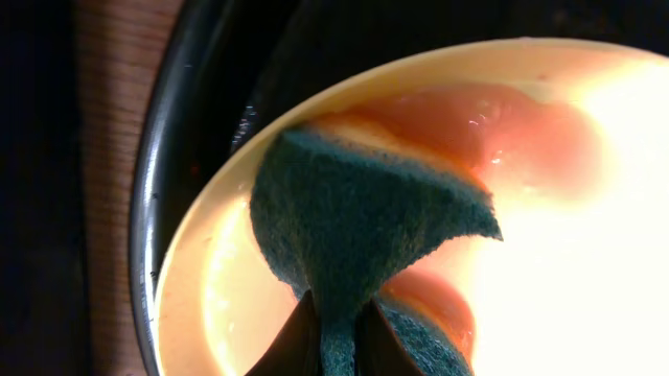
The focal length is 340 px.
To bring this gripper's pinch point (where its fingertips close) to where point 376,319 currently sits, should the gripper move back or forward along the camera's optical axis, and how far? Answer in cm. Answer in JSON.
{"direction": "back", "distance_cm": 2.1}

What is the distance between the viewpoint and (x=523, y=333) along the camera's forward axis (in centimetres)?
11.3

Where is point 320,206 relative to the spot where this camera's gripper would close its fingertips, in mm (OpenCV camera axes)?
(-3, -29, -11)

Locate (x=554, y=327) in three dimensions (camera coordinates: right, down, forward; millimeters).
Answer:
(73, 46, 112)

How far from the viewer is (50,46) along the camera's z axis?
0.086 m

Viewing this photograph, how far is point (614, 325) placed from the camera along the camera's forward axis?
11.1 centimetres

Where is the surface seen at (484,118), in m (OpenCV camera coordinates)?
(0.039, -0.018, 0.089)

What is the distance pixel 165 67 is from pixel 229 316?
79mm

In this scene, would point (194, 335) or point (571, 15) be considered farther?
point (194, 335)

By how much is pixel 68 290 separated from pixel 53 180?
4.2cm

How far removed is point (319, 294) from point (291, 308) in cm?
3.4

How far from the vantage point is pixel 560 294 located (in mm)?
108

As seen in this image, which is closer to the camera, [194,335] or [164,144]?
[164,144]

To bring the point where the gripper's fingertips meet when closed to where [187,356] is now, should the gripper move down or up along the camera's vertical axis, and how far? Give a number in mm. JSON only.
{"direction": "down", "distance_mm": 24}

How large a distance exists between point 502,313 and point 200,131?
10.9 centimetres

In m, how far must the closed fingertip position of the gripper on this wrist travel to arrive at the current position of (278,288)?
0.023

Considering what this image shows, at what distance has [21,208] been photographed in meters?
0.102

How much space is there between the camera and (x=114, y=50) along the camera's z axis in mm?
87

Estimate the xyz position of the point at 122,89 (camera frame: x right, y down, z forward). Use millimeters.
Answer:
(-58, -27, 91)

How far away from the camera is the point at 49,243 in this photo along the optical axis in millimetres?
108

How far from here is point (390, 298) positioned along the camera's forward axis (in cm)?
10.2

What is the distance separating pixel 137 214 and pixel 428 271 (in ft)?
0.291

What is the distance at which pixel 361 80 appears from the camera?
0.082 meters

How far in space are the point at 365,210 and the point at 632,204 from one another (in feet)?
0.262
